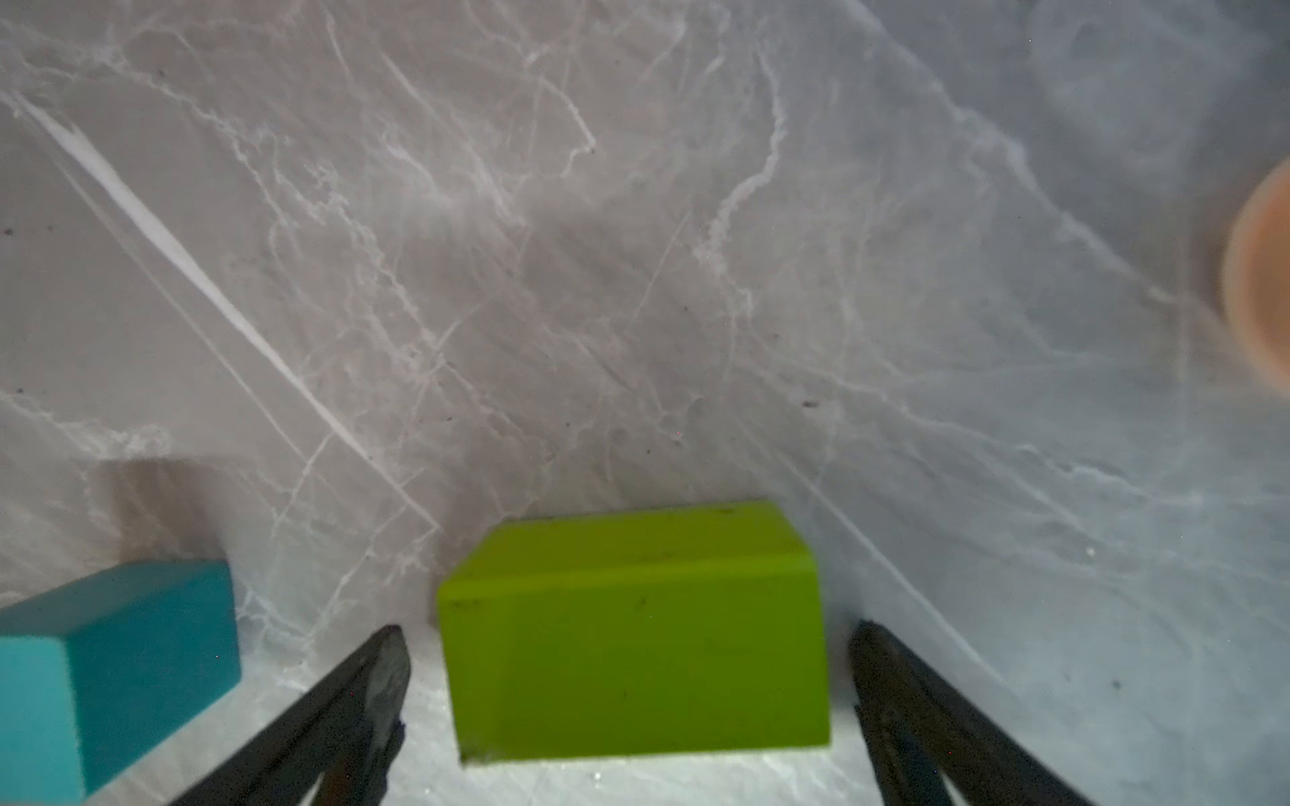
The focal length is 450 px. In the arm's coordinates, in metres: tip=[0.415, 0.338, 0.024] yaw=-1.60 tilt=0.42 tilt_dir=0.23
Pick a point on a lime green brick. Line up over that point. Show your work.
Lime green brick: at (635, 629)
Where the gripper would land: (625, 649)
Offset right in the image ~ 0.004 m
Offset up in the image ~ 0.017 m
Image right, in the arm's axes = (cos(yaw), sin(yaw)) = (cos(-1.60), sin(-1.60)) = (-0.029, -1.000)
Image up, in the arm's axes = (-sin(yaw), cos(yaw)) = (1.000, -0.029)
Move = offset right * image right + offset up * image up = 0.004 * (-0.029, -1.000) + 0.017 * (1.000, -0.029) = (0.017, -0.004) m
New position = tip + move = (0.415, 0.338) + (0.017, -0.004) = (0.432, 0.334) m
Distance to move = sqrt(0.017**2 + (-0.004)**2) = 0.017 m
Already lined up (within 0.02 m)? 0.017 < 0.02, so yes
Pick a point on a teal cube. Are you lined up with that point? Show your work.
Teal cube: at (118, 663)
Where the gripper would land: (625, 649)
Offset right in the image ~ -0.094 m
Offset up in the image ~ 0.002 m
Image right, in the arm's axes = (cos(yaw), sin(yaw)) = (cos(-1.60), sin(-1.60)) = (-0.029, -1.000)
Image up, in the arm's axes = (-sin(yaw), cos(yaw)) = (1.000, -0.029)
Move = offset right * image right + offset up * image up = -0.094 * (-0.029, -1.000) + 0.002 * (1.000, -0.029) = (0.005, 0.094) m
New position = tip + move = (0.415, 0.338) + (0.005, 0.094) = (0.420, 0.432) m
Distance to move = sqrt(0.005**2 + 0.094**2) = 0.094 m
Lined up (within 0.02 m)? 0.094 >= 0.02, so no
